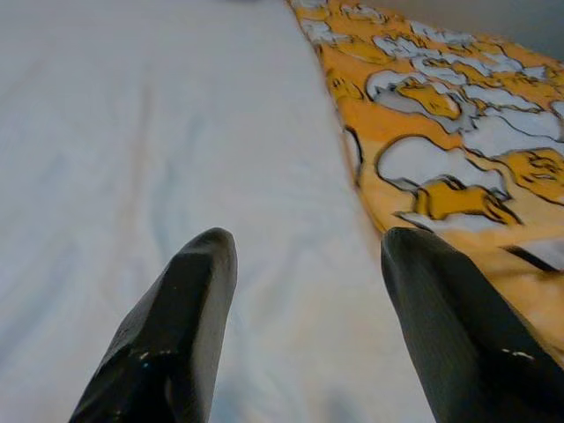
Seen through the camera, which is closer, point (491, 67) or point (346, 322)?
point (346, 322)

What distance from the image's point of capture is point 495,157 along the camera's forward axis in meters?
0.420

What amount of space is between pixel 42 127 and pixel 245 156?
0.181 metres

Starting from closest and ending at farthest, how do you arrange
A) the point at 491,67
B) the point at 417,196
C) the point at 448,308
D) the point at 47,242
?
the point at 448,308 → the point at 47,242 → the point at 417,196 → the point at 491,67

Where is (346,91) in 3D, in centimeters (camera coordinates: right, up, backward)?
(9.1, 16.3, -49.6)

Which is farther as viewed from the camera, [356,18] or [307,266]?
[356,18]

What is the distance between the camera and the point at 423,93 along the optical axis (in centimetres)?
54.1

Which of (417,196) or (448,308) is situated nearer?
(448,308)

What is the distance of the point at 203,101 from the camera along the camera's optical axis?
1.356 feet

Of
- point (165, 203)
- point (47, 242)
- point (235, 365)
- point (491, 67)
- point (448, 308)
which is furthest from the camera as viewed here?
point (491, 67)

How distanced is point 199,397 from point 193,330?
15 millimetres

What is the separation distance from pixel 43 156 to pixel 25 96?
0.359ft

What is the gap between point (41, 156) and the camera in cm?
28.8

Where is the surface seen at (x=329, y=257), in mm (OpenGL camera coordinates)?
(35, -36, -262)

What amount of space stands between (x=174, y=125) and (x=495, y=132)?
414mm

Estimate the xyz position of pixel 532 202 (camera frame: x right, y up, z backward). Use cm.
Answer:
(24.8, 0.7, -35.1)

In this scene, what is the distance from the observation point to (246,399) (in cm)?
18.1

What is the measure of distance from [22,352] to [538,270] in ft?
1.006

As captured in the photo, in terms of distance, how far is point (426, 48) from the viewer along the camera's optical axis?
0.790 metres

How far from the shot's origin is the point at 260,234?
268 millimetres

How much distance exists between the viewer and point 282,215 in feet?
0.947

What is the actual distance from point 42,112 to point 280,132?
0.230 meters

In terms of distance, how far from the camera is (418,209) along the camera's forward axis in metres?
0.305
